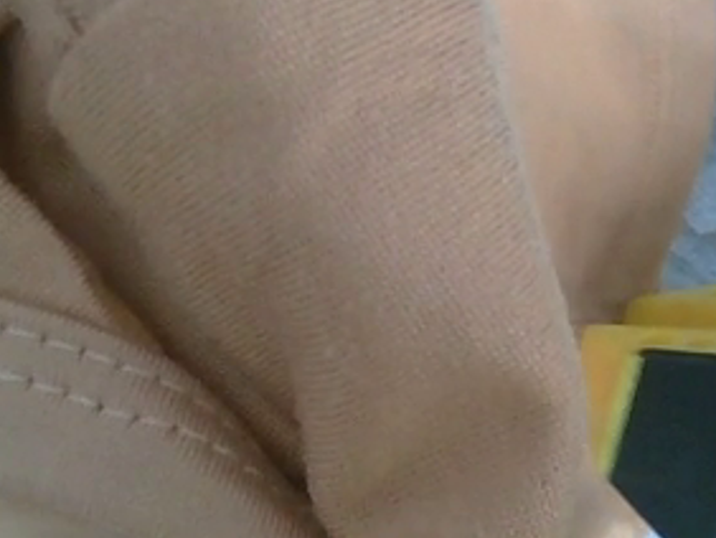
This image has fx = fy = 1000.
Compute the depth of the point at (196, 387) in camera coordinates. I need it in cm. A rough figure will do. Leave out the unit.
8
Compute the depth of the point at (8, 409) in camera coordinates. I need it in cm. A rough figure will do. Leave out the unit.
8
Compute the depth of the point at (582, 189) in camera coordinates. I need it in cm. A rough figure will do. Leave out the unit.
27
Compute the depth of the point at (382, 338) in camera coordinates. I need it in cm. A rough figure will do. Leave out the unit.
7
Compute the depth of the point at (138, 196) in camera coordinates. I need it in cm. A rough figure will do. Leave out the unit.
8
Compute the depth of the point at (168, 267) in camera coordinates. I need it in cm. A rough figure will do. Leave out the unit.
8
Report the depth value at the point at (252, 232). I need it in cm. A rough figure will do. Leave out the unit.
7
